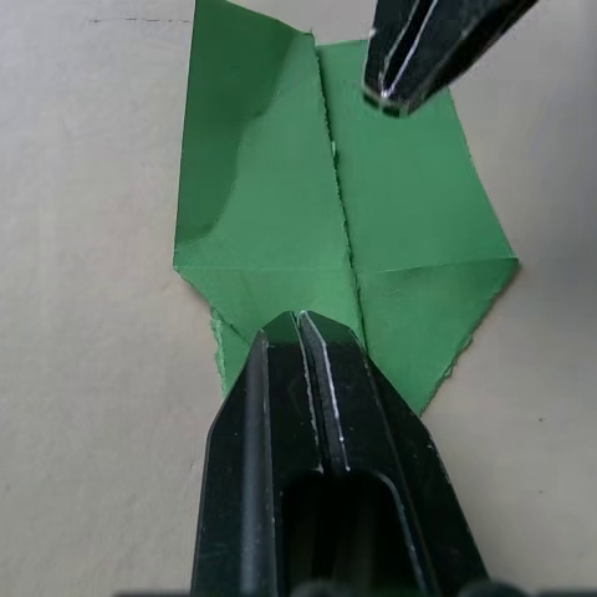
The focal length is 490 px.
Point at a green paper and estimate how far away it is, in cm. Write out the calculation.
Pixel: (399, 254)
Edges: (181, 190), (498, 225)
Size in the image = √((498 - 181)² + (225 - 190)²) = 319 px
Actual size ≈ 7.7 cm
Depth = focal length · actual size / size in the image = 490 · 7.7 / 319 = 11.8 cm
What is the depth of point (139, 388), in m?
0.099
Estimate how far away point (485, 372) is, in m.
0.099
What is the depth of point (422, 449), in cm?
6.3
